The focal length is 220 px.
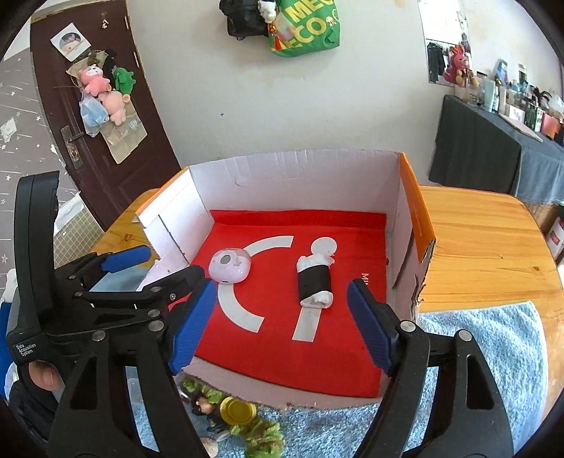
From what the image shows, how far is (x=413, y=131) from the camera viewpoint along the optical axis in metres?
0.981

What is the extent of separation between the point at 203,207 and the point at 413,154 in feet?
4.067

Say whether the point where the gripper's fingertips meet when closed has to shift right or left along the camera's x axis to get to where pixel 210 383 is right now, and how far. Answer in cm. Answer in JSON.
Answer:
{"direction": "left", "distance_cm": 5.2}

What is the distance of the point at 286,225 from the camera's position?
30.2 centimetres

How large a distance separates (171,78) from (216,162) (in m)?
1.365

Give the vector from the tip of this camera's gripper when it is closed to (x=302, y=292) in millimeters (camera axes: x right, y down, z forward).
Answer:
(21, 30, 79)

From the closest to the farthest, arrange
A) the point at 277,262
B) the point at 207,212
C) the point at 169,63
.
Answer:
the point at 277,262 → the point at 207,212 → the point at 169,63

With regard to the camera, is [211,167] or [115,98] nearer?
[211,167]

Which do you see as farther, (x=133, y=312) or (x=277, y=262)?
(x=277, y=262)

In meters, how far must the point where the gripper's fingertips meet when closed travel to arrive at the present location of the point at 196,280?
0.067

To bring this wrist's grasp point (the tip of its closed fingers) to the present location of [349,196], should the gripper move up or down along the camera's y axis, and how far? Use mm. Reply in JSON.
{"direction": "up", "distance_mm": 70}

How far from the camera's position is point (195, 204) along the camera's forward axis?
0.307 metres

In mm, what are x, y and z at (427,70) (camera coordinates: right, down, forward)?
(762, -799, 711)

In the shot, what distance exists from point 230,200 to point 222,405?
0.259 metres

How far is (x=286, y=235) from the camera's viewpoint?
292 millimetres

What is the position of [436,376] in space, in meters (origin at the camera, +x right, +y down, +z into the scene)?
(0.137, 0.133, 0.118)

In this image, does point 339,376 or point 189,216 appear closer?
point 339,376

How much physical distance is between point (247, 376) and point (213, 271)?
0.422 feet

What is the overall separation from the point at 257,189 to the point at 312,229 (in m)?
0.091

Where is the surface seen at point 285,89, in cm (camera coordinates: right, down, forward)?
(2.7, -74.5, 103.0)

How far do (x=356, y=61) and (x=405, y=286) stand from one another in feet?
3.712

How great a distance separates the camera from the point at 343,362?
0.151 m

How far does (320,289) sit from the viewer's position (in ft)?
0.654

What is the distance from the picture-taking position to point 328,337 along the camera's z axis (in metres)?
0.175

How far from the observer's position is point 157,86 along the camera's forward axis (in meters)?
1.125

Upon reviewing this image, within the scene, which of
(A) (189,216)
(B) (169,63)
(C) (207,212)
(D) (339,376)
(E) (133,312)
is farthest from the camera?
(B) (169,63)

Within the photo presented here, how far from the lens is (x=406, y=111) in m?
0.914
